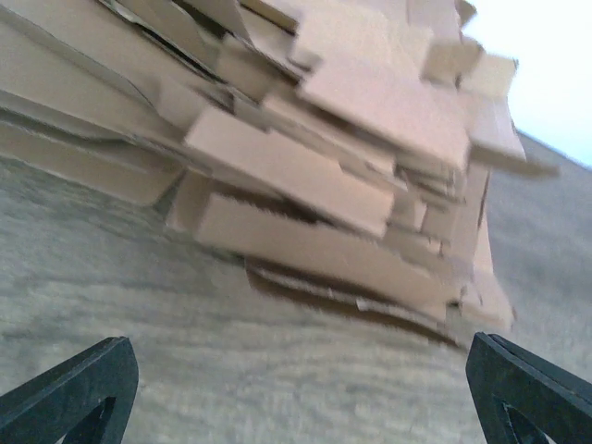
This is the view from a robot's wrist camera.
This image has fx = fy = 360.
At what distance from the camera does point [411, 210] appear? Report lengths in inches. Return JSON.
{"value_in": 9.7}
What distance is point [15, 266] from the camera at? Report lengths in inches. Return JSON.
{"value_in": 8.2}
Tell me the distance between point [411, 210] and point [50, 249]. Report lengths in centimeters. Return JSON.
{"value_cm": 23.1}
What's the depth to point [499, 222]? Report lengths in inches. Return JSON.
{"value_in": 16.1}
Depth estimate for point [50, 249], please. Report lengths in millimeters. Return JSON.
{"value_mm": 218}
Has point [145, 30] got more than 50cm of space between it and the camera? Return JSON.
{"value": false}
